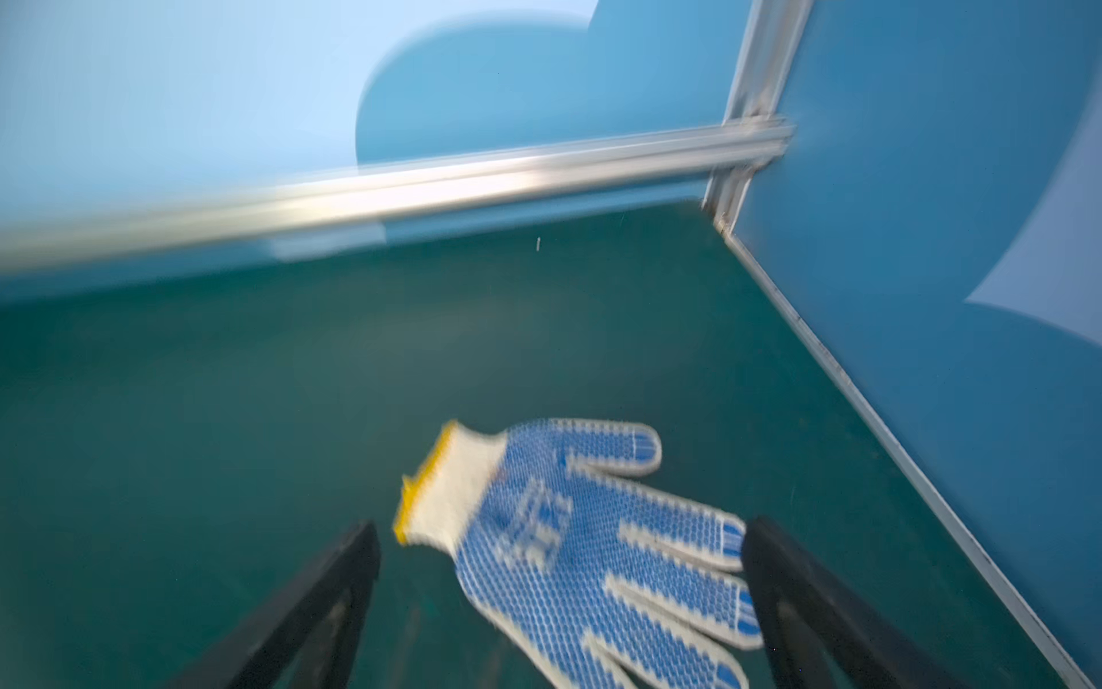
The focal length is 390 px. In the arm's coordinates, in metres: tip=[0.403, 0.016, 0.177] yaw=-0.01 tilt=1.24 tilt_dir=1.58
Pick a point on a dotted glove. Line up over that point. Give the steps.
Dotted glove: pixel (537, 567)
Going straight down, the gripper lands at: (563, 634)
Error right in the image ≈ -0.014 m
Error up in the image ≈ 0.029 m
Image right, in the arm's axes = (cos(yaw), sin(yaw)) = (cos(-0.01), sin(-0.01)) = (1.000, -0.010)
Image up, in the arm's axes = (-sin(yaw), cos(yaw)) = (0.010, 1.000)
Move = error right × image right + error up × image up = -0.014 × (1.000, -0.010) + 0.029 × (0.010, 1.000) = (-0.014, 0.029) m
Goal = tip + move = (0.403, 0.016) + (-0.014, 0.029) = (0.389, 0.045) m
Length of the move = √((-0.014)² + 0.029²) = 0.032 m
Lined up to begin with (within 0.02 m)? 0.032 ≥ 0.02, so no
